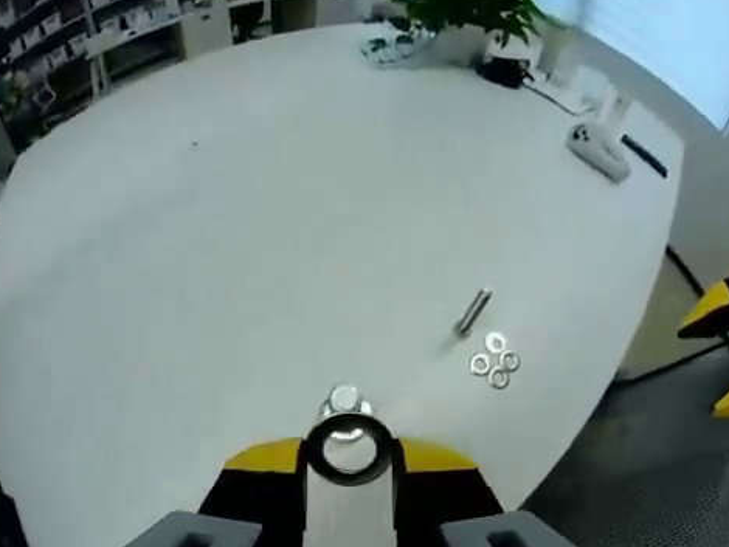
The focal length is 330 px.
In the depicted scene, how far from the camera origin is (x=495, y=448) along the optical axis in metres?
0.217

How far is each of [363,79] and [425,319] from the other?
54.4 centimetres

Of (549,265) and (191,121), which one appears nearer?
(549,265)

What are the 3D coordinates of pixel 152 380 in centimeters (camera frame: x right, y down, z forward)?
(-18.2, 9.0, 22.9)

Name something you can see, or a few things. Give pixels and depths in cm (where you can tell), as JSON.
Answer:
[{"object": "dark washer", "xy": [348, 451], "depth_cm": 21.4}, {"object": "thin stud", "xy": [473, 312], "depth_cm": 24.7}, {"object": "white table", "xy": [216, 227], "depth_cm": 33.2}, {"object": "thick threaded stud", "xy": [345, 405]}]

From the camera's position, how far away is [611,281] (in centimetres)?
32.7

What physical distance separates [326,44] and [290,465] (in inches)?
39.73

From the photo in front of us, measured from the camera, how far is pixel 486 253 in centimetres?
33.2

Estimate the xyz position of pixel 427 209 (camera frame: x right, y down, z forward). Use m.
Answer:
(0.071, -0.072, 0.363)

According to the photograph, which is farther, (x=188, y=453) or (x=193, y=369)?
(x=193, y=369)

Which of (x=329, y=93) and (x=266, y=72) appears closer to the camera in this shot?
(x=329, y=93)

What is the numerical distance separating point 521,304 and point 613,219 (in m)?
0.284

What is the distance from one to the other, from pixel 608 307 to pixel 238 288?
403mm

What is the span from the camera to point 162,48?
3005 mm

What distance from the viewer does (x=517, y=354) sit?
266 millimetres

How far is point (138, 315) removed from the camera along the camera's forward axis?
0.865ft

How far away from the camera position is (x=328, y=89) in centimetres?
55.6

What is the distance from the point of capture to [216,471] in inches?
7.64
